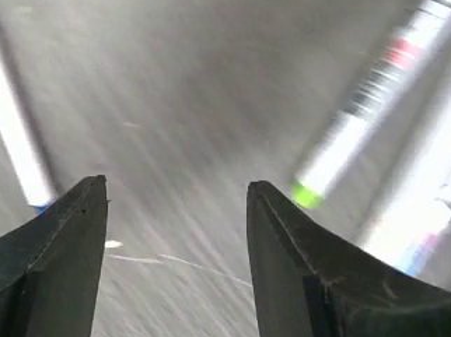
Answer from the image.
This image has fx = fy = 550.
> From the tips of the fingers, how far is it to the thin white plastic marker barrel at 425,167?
9.8 cm
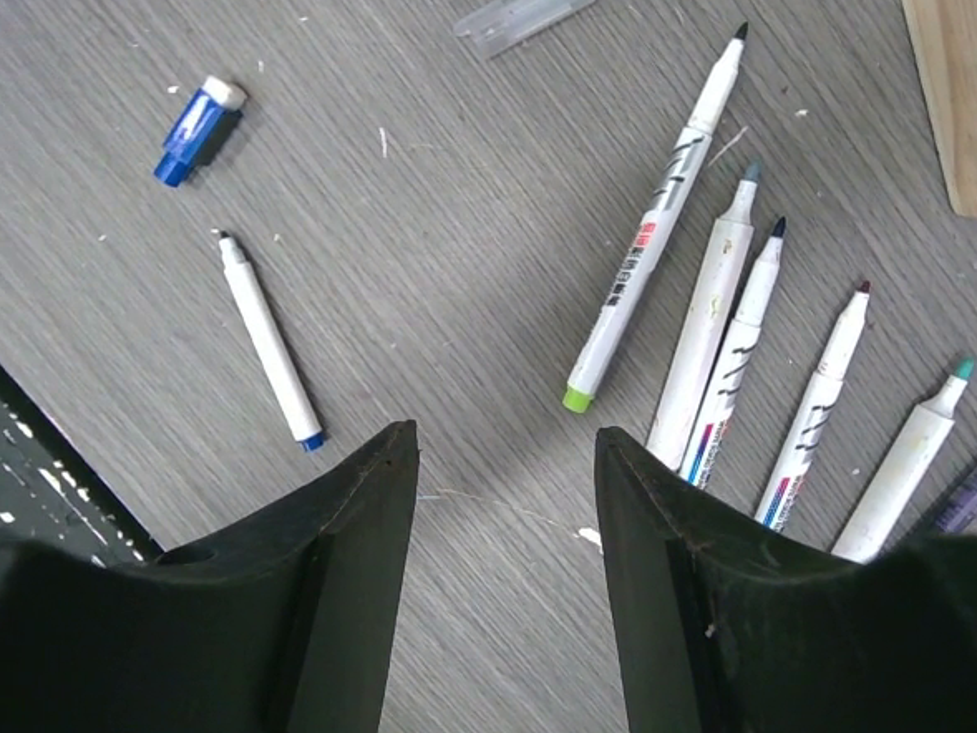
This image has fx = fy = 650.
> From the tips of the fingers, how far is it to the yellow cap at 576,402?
8.0 cm
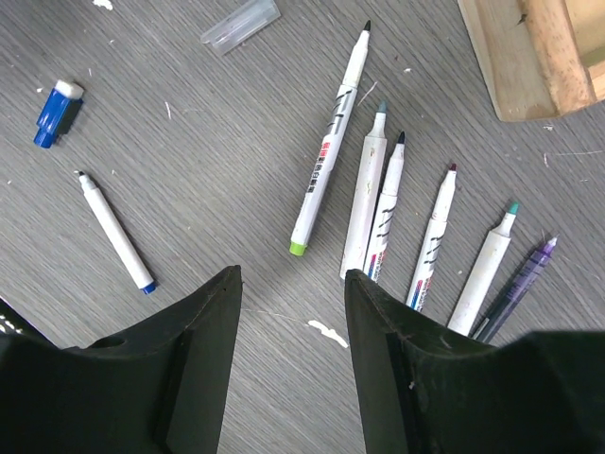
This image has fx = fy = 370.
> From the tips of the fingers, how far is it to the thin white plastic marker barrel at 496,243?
13.8 cm
